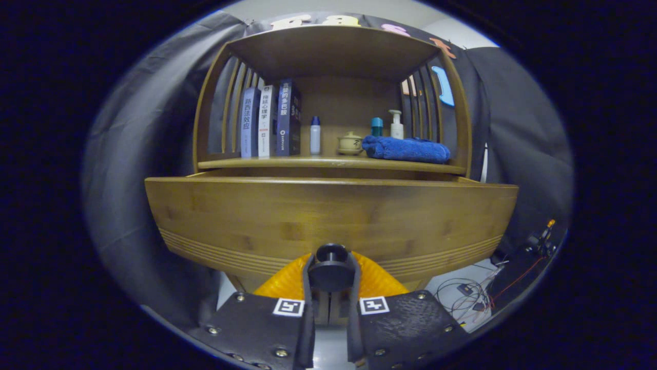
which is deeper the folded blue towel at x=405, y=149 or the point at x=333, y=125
The point at x=333, y=125
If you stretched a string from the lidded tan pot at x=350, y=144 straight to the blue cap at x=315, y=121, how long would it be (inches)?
About 5.5 inches
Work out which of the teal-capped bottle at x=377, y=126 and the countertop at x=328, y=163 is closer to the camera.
The countertop
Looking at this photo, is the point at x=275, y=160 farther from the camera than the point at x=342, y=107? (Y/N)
N
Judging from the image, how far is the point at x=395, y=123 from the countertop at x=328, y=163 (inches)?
About 15.3 inches
